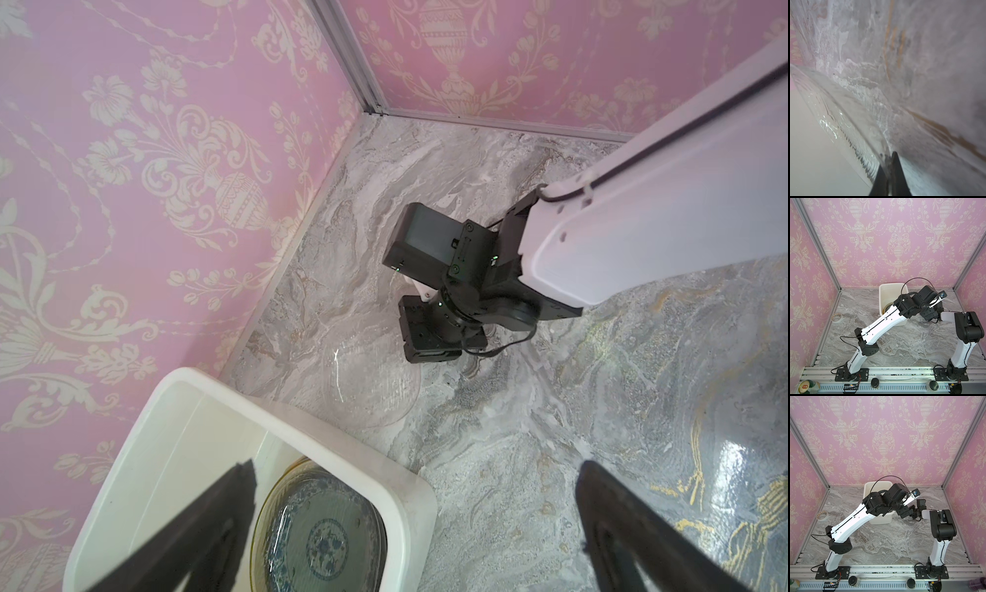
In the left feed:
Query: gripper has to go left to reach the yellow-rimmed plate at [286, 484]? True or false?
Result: True
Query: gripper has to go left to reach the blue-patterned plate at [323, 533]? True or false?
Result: True
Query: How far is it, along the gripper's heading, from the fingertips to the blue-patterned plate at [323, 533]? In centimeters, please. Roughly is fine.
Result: 16 centimeters
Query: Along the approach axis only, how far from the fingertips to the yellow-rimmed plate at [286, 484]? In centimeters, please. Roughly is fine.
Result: 20 centimeters
